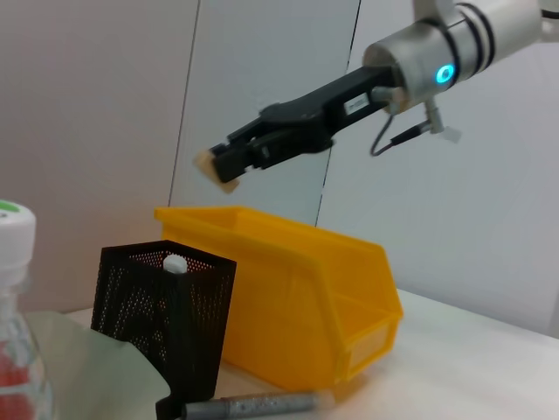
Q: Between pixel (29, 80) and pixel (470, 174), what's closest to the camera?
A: pixel (29, 80)
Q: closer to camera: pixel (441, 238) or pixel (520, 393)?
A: pixel (520, 393)
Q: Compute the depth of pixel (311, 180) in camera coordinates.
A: 92.7 centimetres
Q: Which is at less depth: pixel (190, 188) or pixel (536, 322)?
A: pixel (190, 188)
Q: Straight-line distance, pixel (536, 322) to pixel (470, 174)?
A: 24.6 centimetres
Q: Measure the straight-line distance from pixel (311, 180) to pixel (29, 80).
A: 55.3 centimetres
